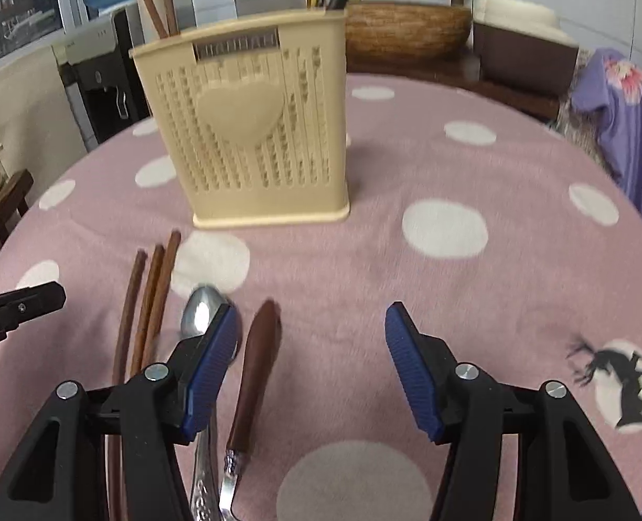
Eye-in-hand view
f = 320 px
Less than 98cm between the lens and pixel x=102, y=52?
yes
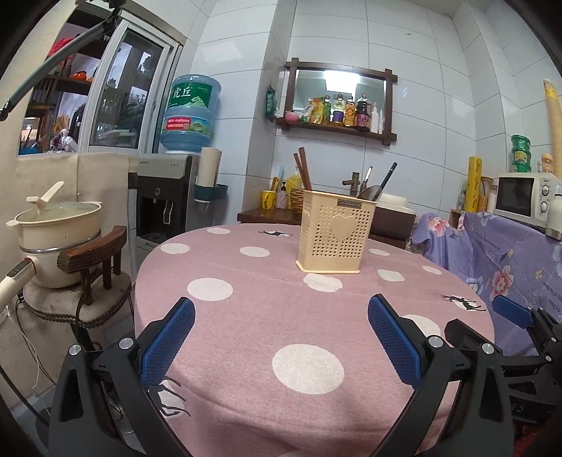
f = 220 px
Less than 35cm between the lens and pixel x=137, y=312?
yes
